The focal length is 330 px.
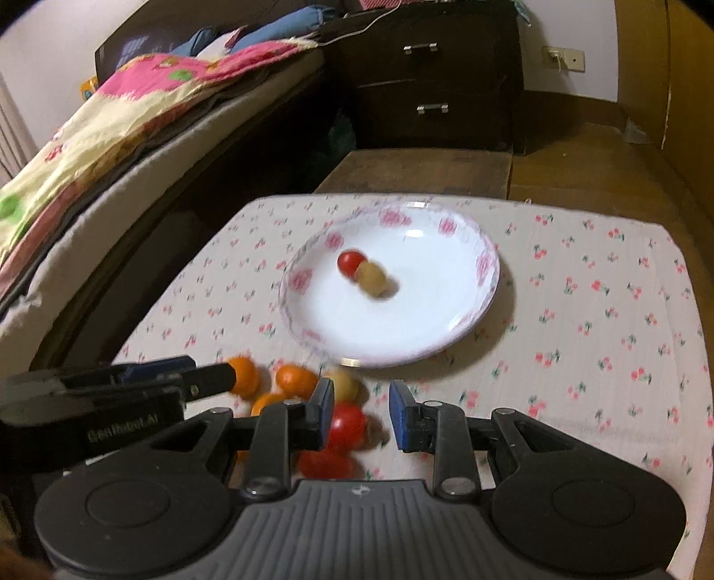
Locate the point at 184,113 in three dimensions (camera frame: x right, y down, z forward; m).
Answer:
(-0.315, -0.354, 0.458)

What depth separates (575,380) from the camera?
200 millimetres

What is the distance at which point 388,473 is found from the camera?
20.1 centimetres

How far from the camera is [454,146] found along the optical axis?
936 millimetres

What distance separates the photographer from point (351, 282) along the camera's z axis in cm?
31.0

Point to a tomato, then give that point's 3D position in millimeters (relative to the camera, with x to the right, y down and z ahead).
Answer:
(346, 424), at (-9, 74, 206)

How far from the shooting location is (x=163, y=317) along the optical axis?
1.179 ft

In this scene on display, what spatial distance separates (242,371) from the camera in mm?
253

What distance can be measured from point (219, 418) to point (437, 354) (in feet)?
0.63

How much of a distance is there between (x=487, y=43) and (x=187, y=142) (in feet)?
2.60

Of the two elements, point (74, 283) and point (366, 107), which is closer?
point (74, 283)

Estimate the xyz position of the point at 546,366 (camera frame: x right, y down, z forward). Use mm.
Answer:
(137, 41, 214)

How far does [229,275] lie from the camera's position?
379 millimetres

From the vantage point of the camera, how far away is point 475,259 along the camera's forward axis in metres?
0.27

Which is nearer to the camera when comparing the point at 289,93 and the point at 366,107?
the point at 289,93

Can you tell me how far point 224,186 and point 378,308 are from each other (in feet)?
1.43

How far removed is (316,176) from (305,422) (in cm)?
85.8
